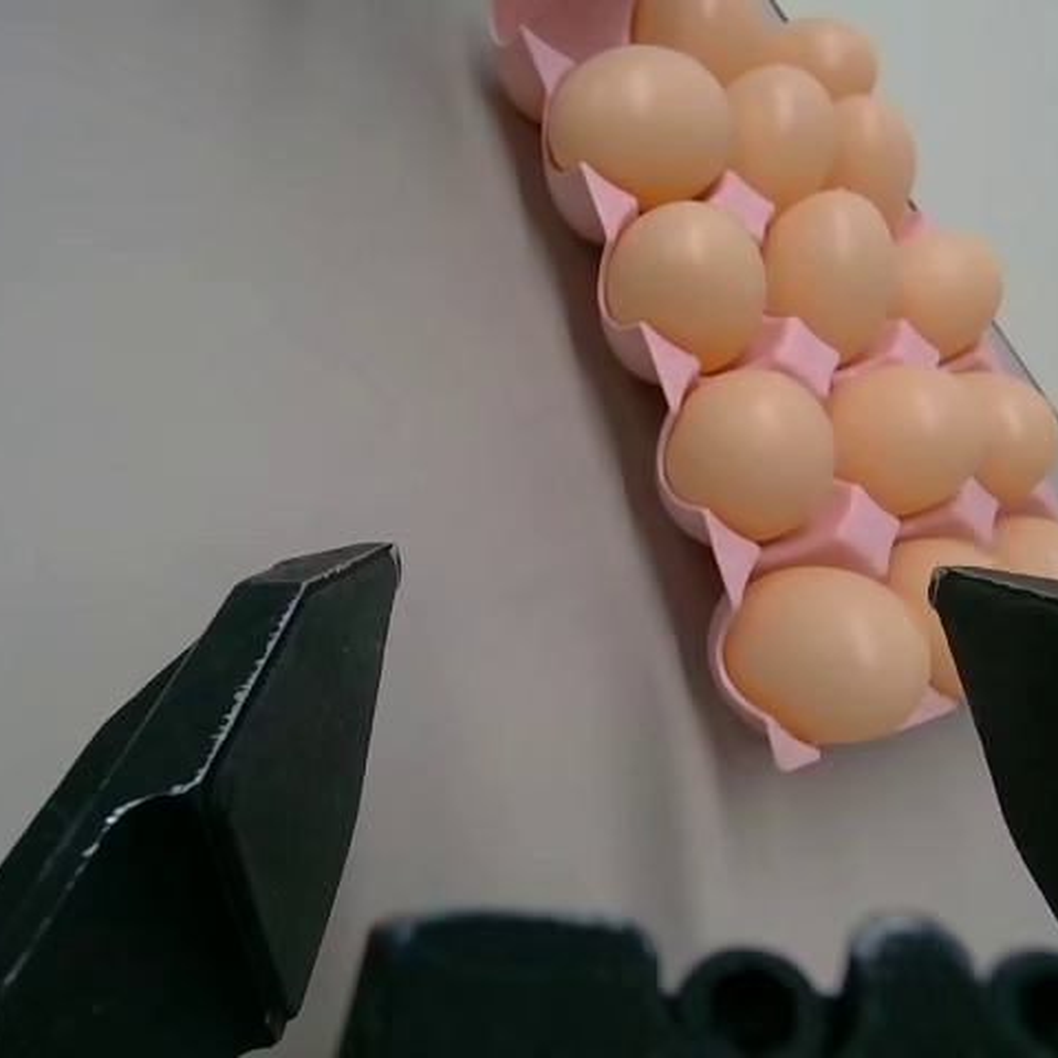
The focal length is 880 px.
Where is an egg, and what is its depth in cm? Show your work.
Pixel: (750, 435)
Edge pixels: (682, 406), (827, 493)
Apparent span = sqrt((827 - 682)**2 + (493 - 406)**2) = 169 px
Real span ~ 3.9 cm
Distance = focal length * real span / apparent span = 880 * 3.9 / 169 = 20.3 cm
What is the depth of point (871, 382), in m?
0.23
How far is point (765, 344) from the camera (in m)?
0.22
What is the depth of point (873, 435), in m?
0.22
